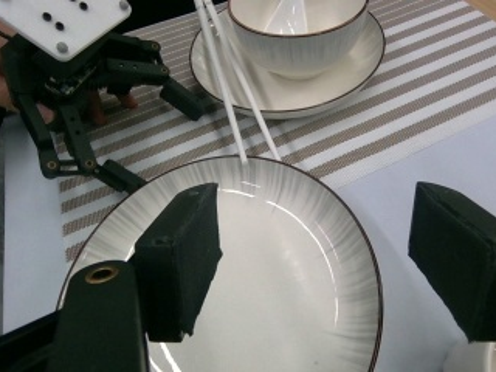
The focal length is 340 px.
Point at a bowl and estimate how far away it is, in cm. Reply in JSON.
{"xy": [292, 27], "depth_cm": 31.0}
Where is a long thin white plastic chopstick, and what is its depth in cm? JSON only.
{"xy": [220, 79], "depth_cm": 26.9}
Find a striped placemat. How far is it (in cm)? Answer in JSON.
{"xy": [461, 72], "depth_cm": 31.5}
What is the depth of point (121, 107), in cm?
33.0
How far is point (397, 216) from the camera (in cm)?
24.3
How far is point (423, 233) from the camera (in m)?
0.095
